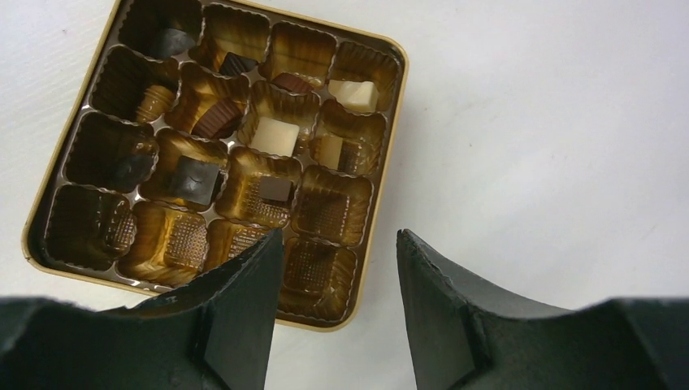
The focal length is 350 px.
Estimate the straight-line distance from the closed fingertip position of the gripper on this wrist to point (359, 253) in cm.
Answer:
5.3

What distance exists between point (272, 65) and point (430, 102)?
12.5 cm

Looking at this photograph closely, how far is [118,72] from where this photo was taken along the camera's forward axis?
21.0 cm

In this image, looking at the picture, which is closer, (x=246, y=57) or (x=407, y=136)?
(x=246, y=57)

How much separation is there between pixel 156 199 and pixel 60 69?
146 millimetres

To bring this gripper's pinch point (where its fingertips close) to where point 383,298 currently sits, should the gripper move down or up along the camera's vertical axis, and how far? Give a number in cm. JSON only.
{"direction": "down", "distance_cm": 5.5}

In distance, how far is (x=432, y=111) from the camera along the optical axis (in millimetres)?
276

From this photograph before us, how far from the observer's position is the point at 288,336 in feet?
0.78

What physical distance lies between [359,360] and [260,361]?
0.15m

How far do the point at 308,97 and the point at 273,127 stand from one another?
0.03 meters

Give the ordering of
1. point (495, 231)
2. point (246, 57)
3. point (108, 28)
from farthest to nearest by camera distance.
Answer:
1. point (495, 231)
2. point (246, 57)
3. point (108, 28)

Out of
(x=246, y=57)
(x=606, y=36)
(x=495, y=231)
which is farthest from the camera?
(x=606, y=36)

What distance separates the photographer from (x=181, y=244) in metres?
0.23

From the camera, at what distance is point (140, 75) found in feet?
0.73

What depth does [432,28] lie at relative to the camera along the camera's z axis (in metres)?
0.29

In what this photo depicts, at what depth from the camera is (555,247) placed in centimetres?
26.7

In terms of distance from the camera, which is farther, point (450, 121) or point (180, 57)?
point (450, 121)

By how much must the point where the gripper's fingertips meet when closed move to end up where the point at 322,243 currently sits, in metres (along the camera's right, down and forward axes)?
(-0.011, 0.014, 0.080)

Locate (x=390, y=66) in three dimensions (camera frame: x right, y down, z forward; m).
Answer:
(0.031, -0.085, 0.228)

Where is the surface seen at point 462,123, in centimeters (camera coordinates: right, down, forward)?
(9.5, -5.7, 27.7)

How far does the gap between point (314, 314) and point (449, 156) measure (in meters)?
0.16

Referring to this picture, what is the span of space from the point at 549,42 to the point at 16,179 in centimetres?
42.1

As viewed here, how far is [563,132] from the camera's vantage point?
284 millimetres

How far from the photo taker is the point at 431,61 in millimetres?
283

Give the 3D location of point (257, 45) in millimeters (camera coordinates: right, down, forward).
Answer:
(-57, -100, 234)

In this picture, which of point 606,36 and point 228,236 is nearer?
point 228,236

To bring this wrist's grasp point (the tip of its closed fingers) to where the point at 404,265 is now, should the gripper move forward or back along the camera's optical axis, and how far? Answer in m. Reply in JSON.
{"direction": "back", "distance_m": 0.019}
